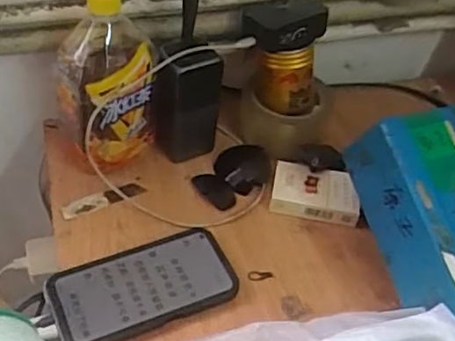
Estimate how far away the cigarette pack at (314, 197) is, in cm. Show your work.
Opposite edges: (272, 186), (359, 201)
Physical span ≈ 9.2 cm
Apparent span = √((359 − 272)² + (201 − 186)²) = 88 px
Focal length ≈ 610 px
Depth = focal length × physical span / apparent span = 610 × 9.2 / 88 = 63.8 cm
